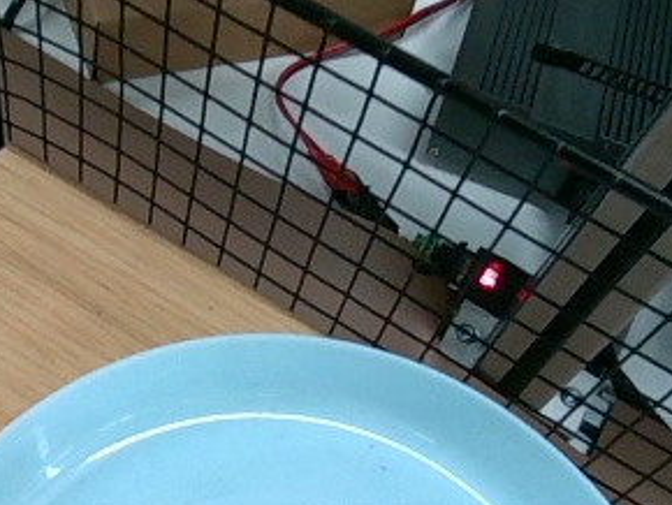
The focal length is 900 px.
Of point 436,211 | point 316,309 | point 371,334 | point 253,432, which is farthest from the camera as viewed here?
point 436,211

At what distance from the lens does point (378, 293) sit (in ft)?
1.55

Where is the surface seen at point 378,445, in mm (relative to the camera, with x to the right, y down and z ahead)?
(11, 50, 233)

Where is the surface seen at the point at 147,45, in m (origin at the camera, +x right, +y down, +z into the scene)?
(-0.107, -0.116, 0.517)

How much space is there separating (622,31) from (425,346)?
230 millimetres

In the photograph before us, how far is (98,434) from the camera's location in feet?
0.69

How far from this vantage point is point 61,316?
24.0cm

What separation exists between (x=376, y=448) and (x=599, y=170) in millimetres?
90

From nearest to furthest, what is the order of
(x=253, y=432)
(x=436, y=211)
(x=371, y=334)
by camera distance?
(x=253, y=432) < (x=371, y=334) < (x=436, y=211)

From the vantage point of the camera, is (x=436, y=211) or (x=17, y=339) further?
(x=436, y=211)

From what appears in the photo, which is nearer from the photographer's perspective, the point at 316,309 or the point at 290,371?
the point at 290,371

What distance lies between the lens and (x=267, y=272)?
0.46 metres

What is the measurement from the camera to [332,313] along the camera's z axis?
0.46 meters

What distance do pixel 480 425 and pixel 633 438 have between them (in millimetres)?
255

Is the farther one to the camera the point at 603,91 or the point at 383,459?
the point at 603,91

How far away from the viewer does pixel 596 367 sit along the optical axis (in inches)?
18.53

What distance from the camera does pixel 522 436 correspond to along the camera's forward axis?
0.753ft

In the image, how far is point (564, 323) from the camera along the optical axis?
393 millimetres

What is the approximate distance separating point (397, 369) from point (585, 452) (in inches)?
9.61

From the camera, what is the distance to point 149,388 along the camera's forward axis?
0.22 metres

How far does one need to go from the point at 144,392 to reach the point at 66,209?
74mm

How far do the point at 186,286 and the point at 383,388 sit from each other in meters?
0.07

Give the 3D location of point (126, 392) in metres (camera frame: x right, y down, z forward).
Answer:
(-0.051, 0.034, 0.213)
